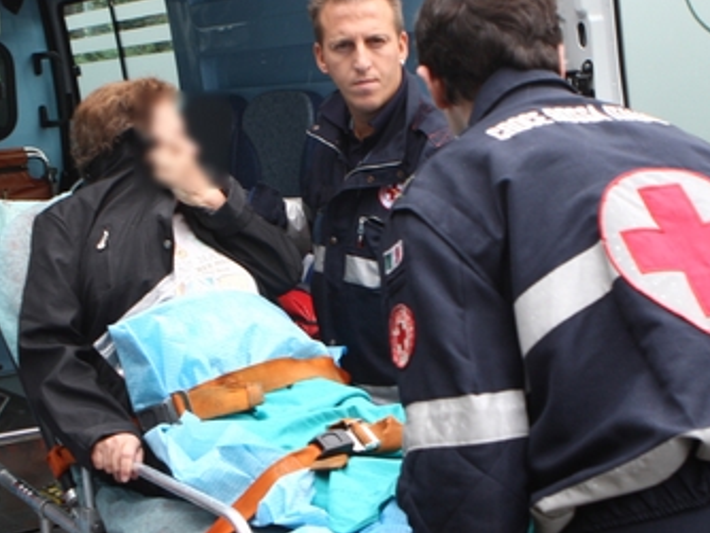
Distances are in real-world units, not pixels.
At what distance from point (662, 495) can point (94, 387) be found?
61.7 inches

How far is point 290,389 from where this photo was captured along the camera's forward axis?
299 cm

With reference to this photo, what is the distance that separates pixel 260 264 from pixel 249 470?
2.92ft

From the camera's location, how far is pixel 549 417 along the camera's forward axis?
5.72 feet

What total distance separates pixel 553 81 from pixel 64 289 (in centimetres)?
146

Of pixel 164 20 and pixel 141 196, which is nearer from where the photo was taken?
pixel 141 196

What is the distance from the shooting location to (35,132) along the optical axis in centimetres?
663

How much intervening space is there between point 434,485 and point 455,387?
0.13 meters

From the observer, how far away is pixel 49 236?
3.13 meters

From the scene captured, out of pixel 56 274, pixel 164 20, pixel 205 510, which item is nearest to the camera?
pixel 205 510

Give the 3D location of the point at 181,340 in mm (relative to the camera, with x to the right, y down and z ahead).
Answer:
(-376, 161, 2967)

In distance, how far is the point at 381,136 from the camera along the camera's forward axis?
10.6ft

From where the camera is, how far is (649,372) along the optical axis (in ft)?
5.58

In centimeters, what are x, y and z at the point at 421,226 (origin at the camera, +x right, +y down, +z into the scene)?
(9, -5, 183)

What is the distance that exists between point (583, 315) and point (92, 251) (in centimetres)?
169

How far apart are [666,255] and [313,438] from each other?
3.80ft

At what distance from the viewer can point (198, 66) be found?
557 centimetres

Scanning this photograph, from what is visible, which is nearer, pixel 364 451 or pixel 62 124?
pixel 364 451

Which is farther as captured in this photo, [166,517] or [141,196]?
[141,196]

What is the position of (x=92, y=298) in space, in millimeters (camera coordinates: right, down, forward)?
(-607, 74, 3156)

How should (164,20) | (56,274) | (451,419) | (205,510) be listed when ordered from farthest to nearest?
(164,20)
(56,274)
(205,510)
(451,419)

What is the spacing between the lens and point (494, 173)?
1837 mm

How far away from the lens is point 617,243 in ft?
5.70
